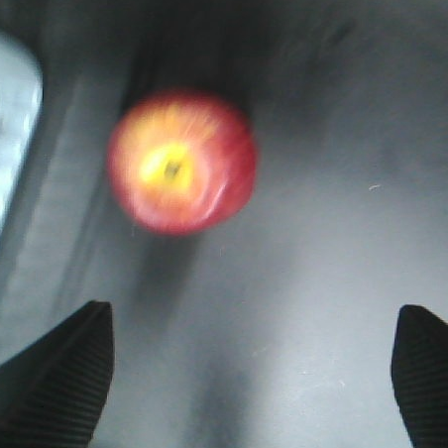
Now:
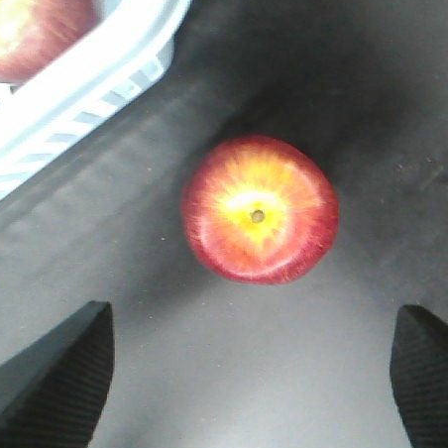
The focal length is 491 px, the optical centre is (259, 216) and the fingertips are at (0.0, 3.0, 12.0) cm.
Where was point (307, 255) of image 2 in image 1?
[234, 174]
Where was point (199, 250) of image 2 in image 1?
[145, 225]
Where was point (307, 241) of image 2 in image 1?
[227, 162]
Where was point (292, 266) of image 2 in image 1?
[227, 191]
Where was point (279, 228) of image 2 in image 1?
[197, 166]
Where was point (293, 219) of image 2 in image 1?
[204, 151]
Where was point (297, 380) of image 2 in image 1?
[313, 279]
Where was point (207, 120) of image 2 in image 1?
[106, 110]
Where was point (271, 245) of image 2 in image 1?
[200, 184]
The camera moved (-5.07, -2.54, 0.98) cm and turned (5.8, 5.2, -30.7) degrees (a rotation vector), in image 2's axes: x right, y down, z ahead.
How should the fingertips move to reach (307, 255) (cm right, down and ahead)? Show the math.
Match in image 1: (234, 174)
Lens distortion: small
Without the rotation = (234, 174) rotated by (-5.8, -5.2, 30.7) degrees = (203, 203)
Disparity in x = 203 - 307 = -104 px
Pixels from centre = 203 - 259 = -56 px
Depth = (focal length * move right - pixels from centre * move ahead) / disparity = (491 * (-5.07) - (-56) * 0.98) / (-104) = (-2489.37 - (-54.88)) / (-104) = -2434.49 / (-104) = 23.4 cm
Right of the camera = (x - centre x) * depth / focal length = (307 - 259) * 23.4 / 491 = 2.3 cm
Down from the camera = (y - centre y) * depth / focal length = (255 - 216) * 23.4 / 491 = 1.9 cm
From the fingertips = (right, down, depth) - fingertips = (2.3, 1.9, 23.4) - (0.0, 3.0, 12.0) = (2.3, -1.1, 11.4) cm
Between the fingers? no
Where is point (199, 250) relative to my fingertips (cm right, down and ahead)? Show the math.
Match in image 1: (145, 225)
Lens distortion: small
Without the rotation = (145, 225) rotated by (-5.8, -5.2, 30.7) degrees = (98, 200)
Disparity in x = 98 - 199 = -101 px
Pixels from centre = 98 - 259 = -161 px
Depth = (focal length * move right - pixels from centre * move ahead) / disparity = (491 * (-5.07) - (-161) * 0.98) / (-101) = (-2489.37 - (-157.78)) / (-101) = -2331.59 / (-101) = 23.1 cm
Right of the camera = (x - centre x) * depth / focal length = (199 - 259) * 23.1 / 491 = -2.8 cm
Down from the camera = (y - centre y) * depth / focal length = (250 - 216) * 23.1 / 491 = 1.6 cm
From the fingertips = (right, down, depth) - fingertips = (-2.8, 1.6, 23.1) - (0.0, 3.0, 12.0) = (-2.8, -1.4, 11.1) cm
Between the fingers? no
